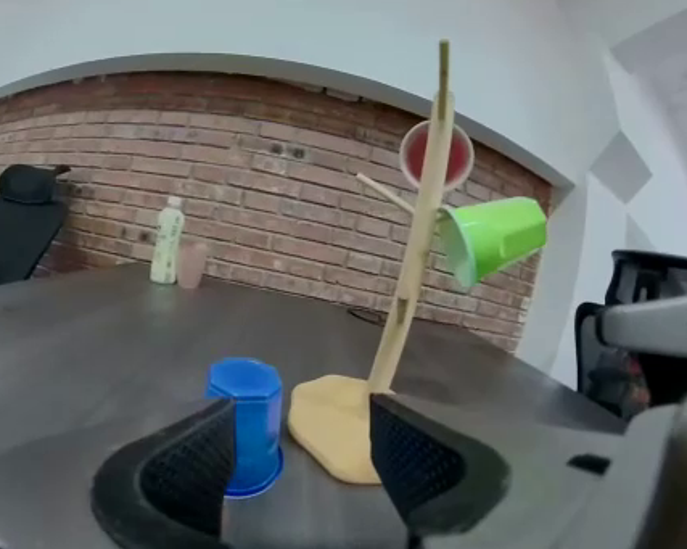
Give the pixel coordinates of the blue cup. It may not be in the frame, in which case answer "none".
(x=243, y=424)
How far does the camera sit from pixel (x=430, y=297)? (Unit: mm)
857 mm
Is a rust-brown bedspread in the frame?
no
